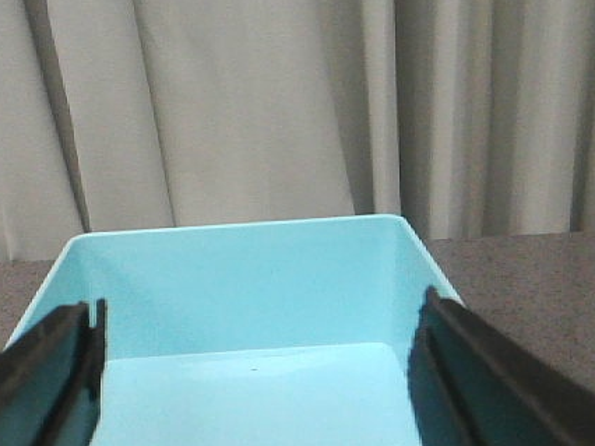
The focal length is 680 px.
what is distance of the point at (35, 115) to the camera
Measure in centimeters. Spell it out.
Sixty-three centimetres.

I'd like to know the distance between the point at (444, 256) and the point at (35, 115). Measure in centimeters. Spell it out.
Forty-one centimetres.

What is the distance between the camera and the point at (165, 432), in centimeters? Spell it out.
Forty-four centimetres.

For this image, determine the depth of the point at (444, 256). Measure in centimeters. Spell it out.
Sixty-seven centimetres.

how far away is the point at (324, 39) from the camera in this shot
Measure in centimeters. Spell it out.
Sixty-four centimetres.

